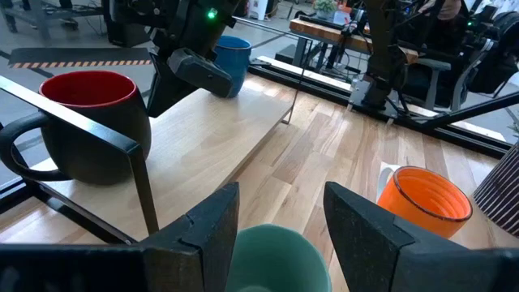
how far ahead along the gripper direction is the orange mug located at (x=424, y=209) That'd be 0.140m.
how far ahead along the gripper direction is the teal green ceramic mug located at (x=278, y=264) That'd be 0.093m.
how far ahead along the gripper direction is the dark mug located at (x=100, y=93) That'd be 0.207m.
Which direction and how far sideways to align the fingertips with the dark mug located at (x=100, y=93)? About 0.197m to the left.
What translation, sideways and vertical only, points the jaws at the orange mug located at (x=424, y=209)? You'd go 0.161m to the right and 0.099m down.
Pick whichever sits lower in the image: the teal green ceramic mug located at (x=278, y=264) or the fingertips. The teal green ceramic mug located at (x=278, y=264) is lower in the image.
